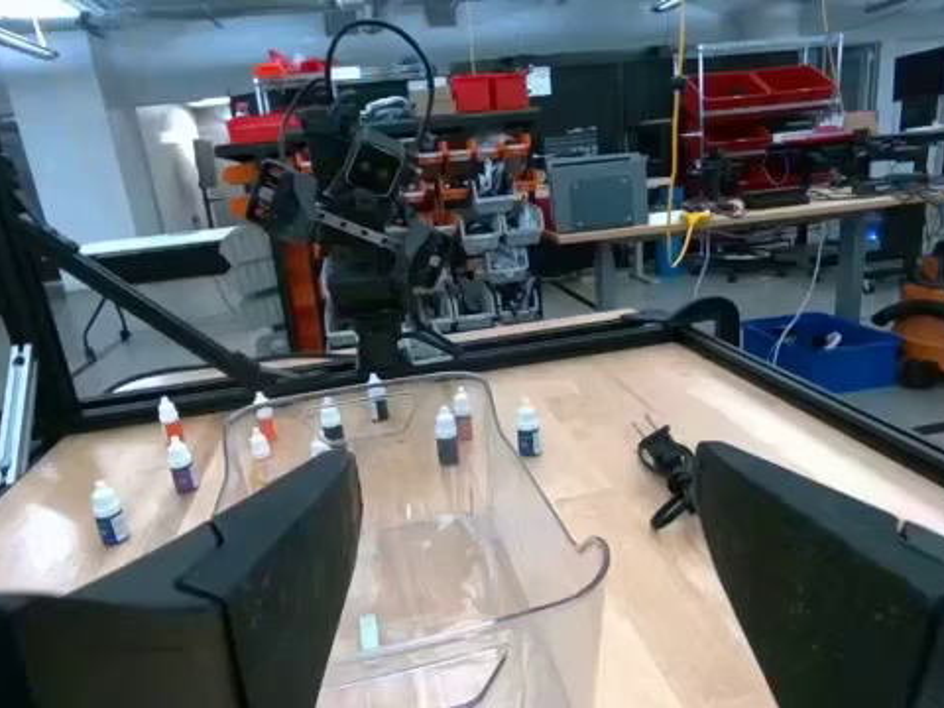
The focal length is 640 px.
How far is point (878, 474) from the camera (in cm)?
44.6
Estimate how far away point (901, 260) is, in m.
3.410
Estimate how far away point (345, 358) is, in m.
0.789
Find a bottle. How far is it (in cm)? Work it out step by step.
Location: (109, 518)
Edge pixels: (98, 480), (117, 544)
Size in the image = √((117 - 98)² + (544 - 480)²) = 67 px
True size ≈ 5.1 cm
Depth = focal length · true size / size in the image = 640 · 5.1 / 67 = 48.7 cm
